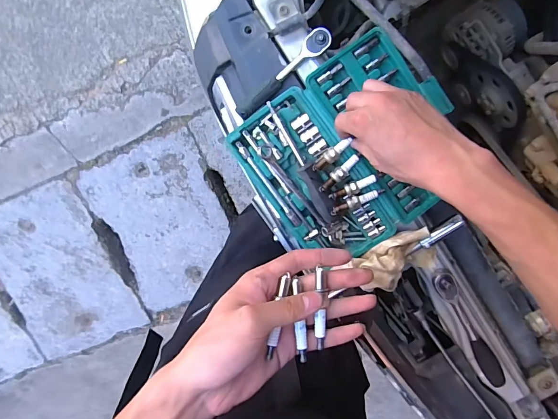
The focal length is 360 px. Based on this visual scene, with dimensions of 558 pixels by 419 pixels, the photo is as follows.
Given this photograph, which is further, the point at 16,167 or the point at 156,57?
the point at 16,167

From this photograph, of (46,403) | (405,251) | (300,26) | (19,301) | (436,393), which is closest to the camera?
(300,26)

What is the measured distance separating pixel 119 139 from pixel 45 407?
1457mm

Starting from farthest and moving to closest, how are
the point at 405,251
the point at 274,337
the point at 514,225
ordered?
the point at 405,251 → the point at 274,337 → the point at 514,225

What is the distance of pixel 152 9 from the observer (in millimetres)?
1424

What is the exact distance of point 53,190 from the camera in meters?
1.63

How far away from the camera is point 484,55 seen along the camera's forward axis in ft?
2.27

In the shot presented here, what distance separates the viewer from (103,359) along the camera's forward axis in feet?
6.17

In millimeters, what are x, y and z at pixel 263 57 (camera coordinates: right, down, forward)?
(-17, -196, 450)

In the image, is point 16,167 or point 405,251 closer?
point 405,251

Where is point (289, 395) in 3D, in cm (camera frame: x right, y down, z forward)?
(1.7, 21.8, 45.2)

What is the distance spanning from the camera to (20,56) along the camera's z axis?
1513 mm

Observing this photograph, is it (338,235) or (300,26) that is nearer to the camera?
(300,26)

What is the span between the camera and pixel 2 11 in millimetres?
1489

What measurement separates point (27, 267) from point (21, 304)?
0.653 feet

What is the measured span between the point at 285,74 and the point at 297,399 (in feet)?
1.29

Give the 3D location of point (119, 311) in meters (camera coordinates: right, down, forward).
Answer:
(-0.688, 0.441, 1.761)

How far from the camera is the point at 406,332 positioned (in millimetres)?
563

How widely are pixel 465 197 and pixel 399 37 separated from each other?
23.5cm

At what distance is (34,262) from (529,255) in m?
1.92

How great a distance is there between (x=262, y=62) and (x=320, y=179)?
16.8cm

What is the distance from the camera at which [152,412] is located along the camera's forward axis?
31.0cm

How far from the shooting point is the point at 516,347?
0.56m
